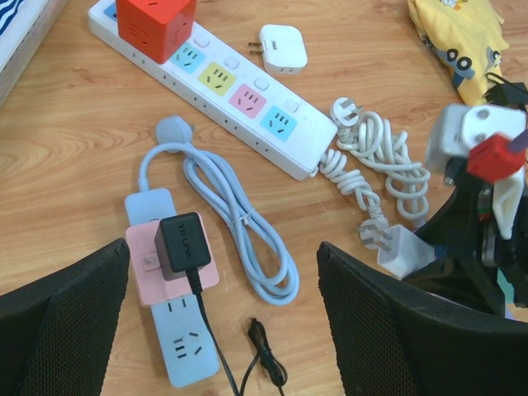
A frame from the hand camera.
Starting from the middle of the photo, should the arm slide right or left to touch the red cube adapter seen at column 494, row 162? Answer: Right
Would an on-camera flash light the white power strip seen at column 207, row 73 less strongly than the red cube adapter? Answer: Yes
In a selfie-style mirrored version of this photo, is the red cube adapter on the left side? Answer: Yes
